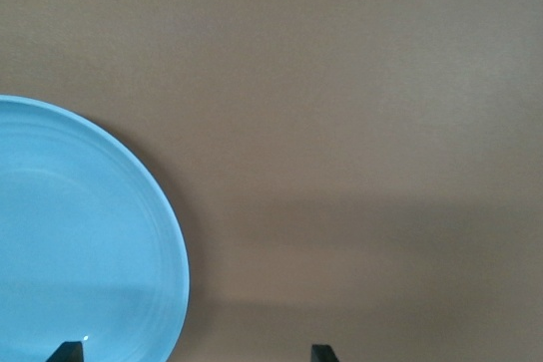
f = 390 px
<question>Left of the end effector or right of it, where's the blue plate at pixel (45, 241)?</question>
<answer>left</answer>
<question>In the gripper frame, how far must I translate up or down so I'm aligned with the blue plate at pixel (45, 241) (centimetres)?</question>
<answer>up by 3.4 centimeters</answer>
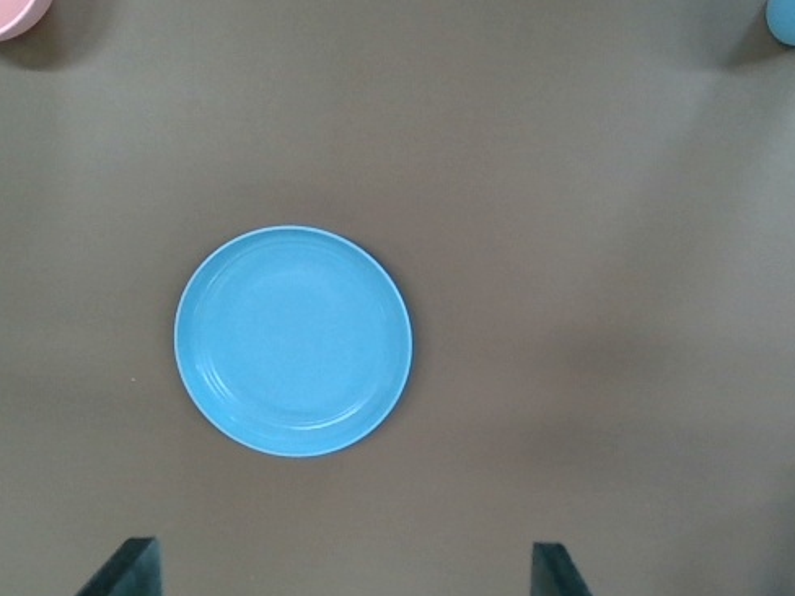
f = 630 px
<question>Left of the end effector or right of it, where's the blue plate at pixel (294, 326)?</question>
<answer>left</answer>
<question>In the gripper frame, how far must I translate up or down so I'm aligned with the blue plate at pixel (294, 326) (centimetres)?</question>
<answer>up by 1.7 centimeters</answer>
